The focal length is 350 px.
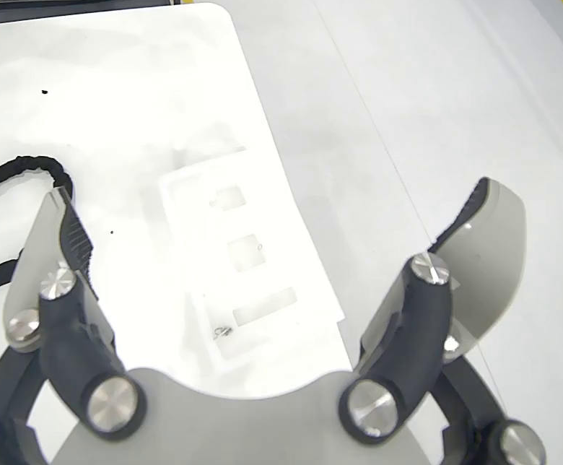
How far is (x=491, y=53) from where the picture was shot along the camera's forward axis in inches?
66.28

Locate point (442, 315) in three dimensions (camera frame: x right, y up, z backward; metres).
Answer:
(0.034, -0.018, -0.080)

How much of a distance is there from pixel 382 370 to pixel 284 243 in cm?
47.9

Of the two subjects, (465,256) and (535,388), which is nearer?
(465,256)

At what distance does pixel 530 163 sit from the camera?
60.53 inches

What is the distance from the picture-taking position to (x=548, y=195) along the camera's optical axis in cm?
151.2

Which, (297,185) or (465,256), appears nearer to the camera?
(465,256)

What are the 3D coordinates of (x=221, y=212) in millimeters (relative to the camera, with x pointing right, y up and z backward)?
(-98, 30, -538)

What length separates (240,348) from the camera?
50.0 centimetres

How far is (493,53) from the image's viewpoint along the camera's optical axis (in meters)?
1.685

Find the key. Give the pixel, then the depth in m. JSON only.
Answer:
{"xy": [223, 333], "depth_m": 0.500}

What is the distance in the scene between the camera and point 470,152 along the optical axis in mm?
1484

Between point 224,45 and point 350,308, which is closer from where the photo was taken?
point 224,45

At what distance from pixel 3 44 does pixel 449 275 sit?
2.672 ft

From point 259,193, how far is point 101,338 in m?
0.489

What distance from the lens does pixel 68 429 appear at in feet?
1.512

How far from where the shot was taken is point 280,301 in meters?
0.532

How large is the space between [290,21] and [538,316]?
62.17 inches
